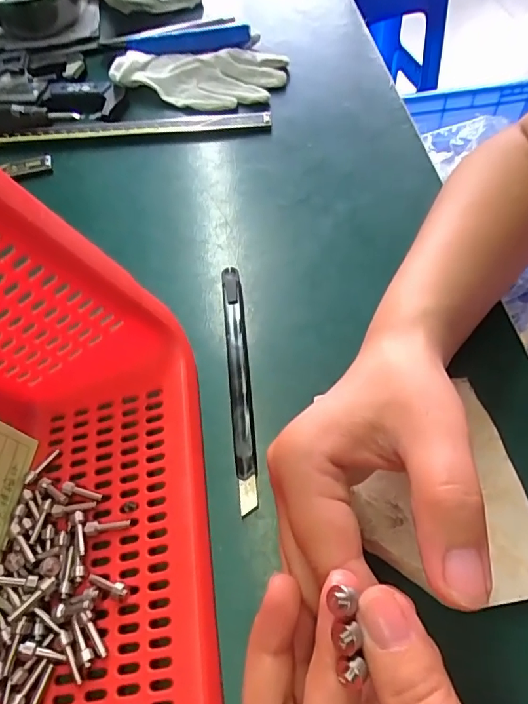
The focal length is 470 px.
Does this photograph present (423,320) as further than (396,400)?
Yes

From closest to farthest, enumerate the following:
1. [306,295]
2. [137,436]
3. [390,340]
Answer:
[390,340] → [137,436] → [306,295]

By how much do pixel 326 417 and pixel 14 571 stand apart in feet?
0.548

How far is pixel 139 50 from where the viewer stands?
0.437 m

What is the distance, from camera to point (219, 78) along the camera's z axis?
0.412 metres

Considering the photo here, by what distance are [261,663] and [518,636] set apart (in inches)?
4.81

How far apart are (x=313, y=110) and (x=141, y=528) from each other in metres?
0.352

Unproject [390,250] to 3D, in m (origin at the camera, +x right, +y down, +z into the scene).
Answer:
(0.087, -0.070, 0.325)

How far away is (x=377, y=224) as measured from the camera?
0.334 m

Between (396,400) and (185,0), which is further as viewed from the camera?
(185,0)

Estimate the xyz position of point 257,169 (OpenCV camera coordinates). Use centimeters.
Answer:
(-0.5, -14.1, 36.4)

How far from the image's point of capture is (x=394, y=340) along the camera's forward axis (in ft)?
0.636

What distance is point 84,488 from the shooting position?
0.245 meters

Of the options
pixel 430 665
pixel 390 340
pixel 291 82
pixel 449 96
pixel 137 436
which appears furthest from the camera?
pixel 449 96

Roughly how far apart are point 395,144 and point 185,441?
28.3 centimetres

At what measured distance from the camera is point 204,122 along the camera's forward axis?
0.392m

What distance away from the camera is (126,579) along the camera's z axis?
0.220 metres

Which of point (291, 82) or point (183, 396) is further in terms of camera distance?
point (291, 82)

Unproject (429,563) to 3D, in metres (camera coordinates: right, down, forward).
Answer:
(0.046, 0.059, 0.131)

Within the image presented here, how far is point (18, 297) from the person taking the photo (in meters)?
0.219

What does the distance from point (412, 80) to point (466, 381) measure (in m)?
1.517

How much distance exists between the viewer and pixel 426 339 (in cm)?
19.5

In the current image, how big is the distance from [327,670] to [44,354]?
200 mm
